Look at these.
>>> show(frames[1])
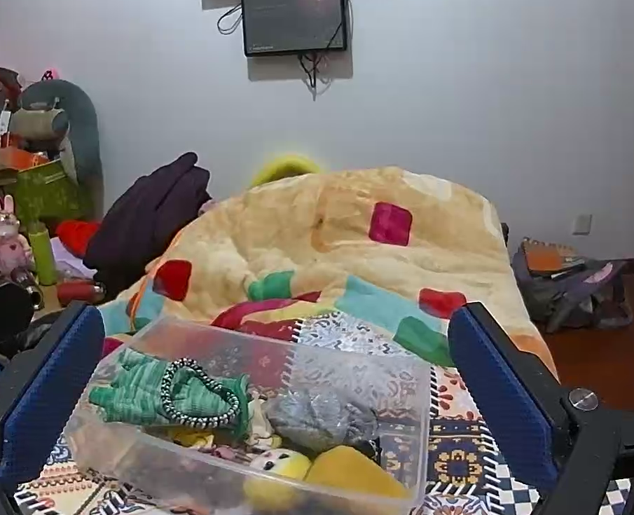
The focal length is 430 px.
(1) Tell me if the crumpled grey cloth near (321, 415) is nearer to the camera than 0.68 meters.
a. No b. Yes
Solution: b. Yes
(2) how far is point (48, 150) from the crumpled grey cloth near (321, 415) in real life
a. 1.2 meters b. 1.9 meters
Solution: b. 1.9 meters
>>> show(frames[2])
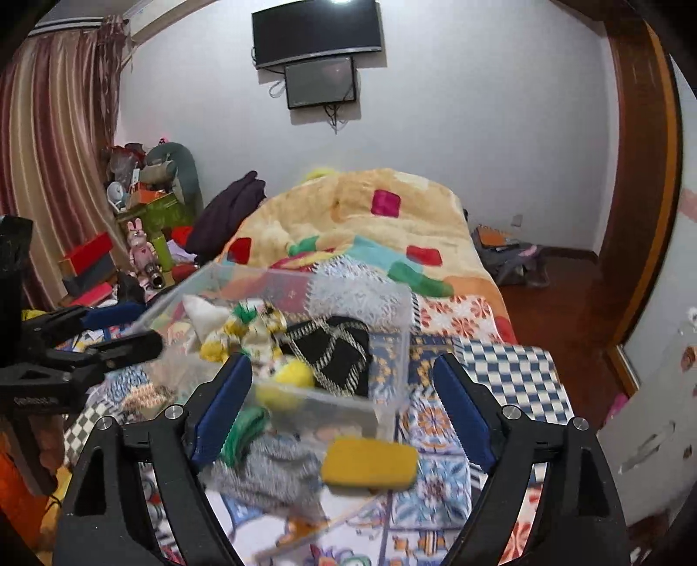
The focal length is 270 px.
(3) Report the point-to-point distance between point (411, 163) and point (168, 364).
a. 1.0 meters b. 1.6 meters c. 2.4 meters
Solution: b. 1.6 meters
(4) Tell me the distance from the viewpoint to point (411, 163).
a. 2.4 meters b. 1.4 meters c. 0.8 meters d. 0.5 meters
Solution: b. 1.4 meters
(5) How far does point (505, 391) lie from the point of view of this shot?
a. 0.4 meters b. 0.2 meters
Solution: b. 0.2 meters
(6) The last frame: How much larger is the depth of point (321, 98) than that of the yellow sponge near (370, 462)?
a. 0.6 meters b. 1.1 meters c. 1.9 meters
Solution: b. 1.1 meters
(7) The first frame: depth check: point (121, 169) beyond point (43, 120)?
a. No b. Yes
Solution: b. Yes
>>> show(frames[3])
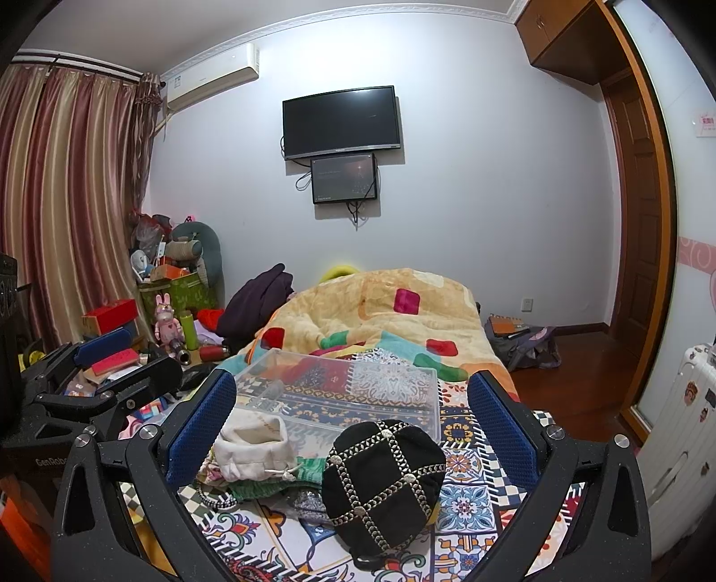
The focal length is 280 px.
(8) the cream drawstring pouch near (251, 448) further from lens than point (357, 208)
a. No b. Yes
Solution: a. No
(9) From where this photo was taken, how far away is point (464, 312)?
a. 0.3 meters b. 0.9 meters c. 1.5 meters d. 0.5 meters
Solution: b. 0.9 meters
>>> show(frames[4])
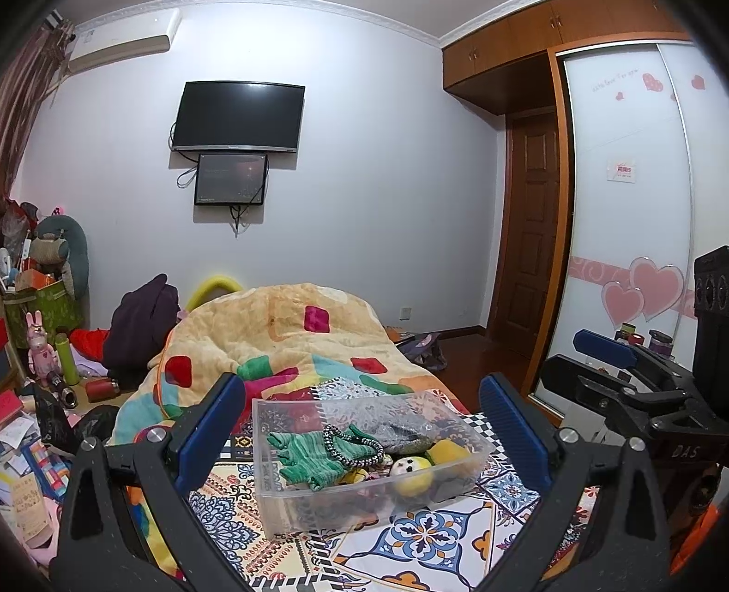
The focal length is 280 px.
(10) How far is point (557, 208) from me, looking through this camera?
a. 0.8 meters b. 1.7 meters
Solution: b. 1.7 meters
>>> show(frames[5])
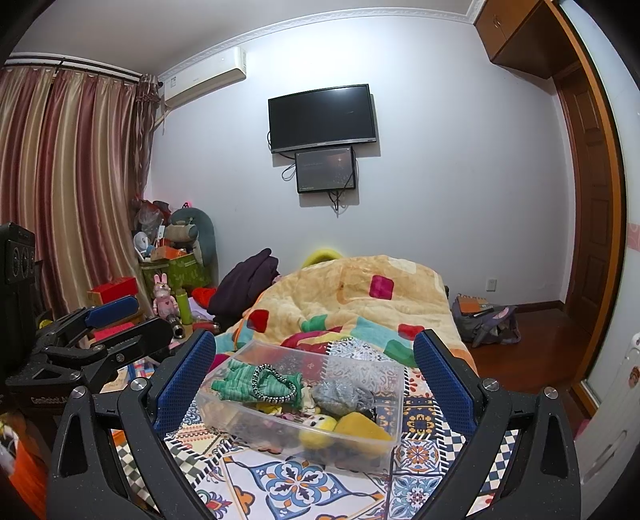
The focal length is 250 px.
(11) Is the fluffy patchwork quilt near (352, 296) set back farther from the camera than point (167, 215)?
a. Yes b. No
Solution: b. No
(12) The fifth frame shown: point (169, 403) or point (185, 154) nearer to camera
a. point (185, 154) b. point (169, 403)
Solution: b. point (169, 403)
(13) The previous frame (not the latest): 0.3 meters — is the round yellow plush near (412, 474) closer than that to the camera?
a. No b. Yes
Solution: b. Yes
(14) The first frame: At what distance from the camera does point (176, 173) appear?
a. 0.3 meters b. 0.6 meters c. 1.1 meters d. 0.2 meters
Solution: c. 1.1 meters
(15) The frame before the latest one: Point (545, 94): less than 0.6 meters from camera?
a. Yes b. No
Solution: b. No
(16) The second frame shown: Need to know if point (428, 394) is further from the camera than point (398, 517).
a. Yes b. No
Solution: a. Yes
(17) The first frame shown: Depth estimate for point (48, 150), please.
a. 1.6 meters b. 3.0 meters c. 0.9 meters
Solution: a. 1.6 meters
